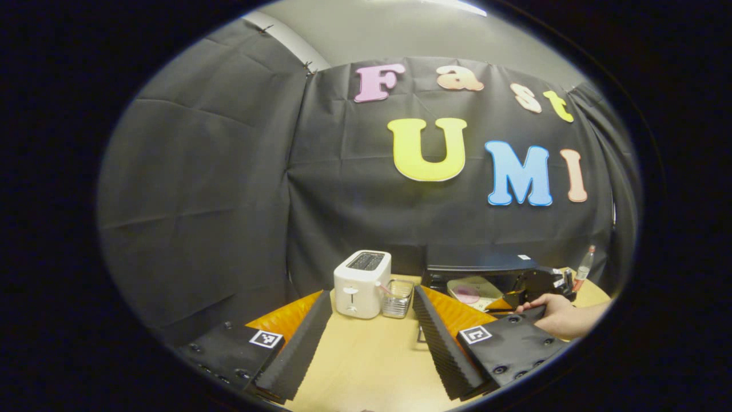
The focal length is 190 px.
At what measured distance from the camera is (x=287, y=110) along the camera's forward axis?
81.4 centimetres

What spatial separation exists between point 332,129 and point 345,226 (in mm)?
562

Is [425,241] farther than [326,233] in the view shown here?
No

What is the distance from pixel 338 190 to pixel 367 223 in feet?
0.70

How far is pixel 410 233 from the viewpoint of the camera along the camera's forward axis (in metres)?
0.76

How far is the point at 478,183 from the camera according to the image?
0.67 meters

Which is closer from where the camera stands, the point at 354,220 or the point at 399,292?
the point at 399,292

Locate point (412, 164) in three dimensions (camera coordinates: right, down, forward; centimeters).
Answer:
(19.0, -21.3, 73.3)

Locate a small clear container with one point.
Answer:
(397,297)

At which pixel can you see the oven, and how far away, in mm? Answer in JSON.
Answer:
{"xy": [480, 264], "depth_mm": 397}

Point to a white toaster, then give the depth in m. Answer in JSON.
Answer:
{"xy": [361, 284], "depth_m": 0.431}

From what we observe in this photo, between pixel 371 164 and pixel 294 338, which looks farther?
pixel 371 164

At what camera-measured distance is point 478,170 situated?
0.66 metres

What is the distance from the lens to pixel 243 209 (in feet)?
2.01

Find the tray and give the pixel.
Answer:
(472, 289)

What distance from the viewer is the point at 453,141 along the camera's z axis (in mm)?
682

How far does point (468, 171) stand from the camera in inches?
26.76

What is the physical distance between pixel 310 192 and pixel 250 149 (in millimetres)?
373

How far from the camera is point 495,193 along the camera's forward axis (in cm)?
64.2

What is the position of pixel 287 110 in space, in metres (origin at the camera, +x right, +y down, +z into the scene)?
(-0.441, -0.619, 0.810)

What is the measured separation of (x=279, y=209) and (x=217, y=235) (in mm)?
338
